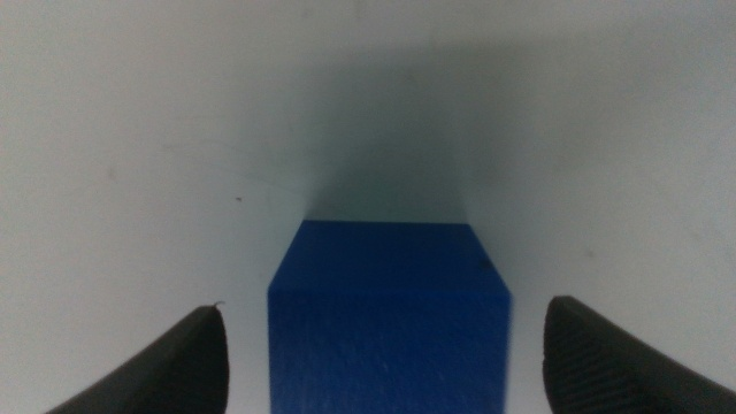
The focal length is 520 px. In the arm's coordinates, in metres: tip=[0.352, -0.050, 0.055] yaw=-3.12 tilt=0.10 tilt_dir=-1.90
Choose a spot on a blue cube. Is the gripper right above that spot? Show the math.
Blue cube: at (390, 313)
Where the gripper would land: (384, 342)
Offset right in the picture ≈ 0.001 m
Offset up in the picture ≈ 0.012 m
Picture right, in the arm's axes = (cos(yaw), sin(yaw)) = (cos(-3.12), sin(-3.12)) = (-1.000, -0.022)
Picture up, in the arm's axes = (-sin(yaw), cos(yaw)) = (0.022, -1.000)
Move = offset right · picture right + offset up · picture up = 0.001 · (-1.000, -0.022) + 0.012 · (0.022, -1.000) = (-0.001, -0.012) m
New position = tip + move = (0.352, -0.050) + (-0.001, -0.012) = (0.351, -0.062) m
Length of the move = √((-0.001)² + (-0.012)²) = 0.012 m
Lined up (within 0.02 m)? 0.012 < 0.02, so yes
